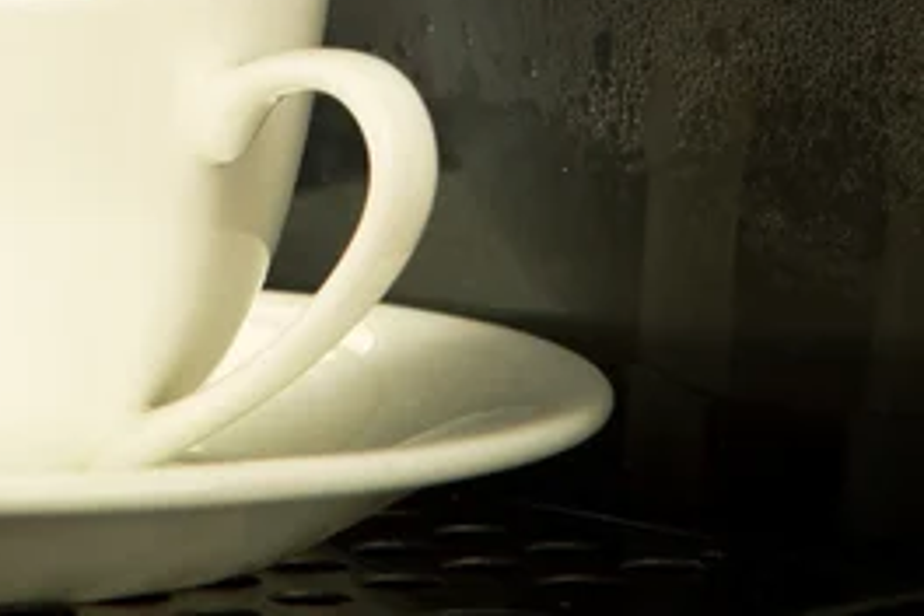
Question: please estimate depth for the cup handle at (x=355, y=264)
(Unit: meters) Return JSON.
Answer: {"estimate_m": 0.499}

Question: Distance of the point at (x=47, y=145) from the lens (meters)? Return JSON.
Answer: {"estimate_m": 0.496}

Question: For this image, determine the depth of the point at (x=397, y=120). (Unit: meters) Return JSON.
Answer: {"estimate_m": 0.497}

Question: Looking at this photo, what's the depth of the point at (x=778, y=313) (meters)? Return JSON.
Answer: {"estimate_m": 0.551}

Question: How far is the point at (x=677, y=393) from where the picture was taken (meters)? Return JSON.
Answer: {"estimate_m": 0.558}

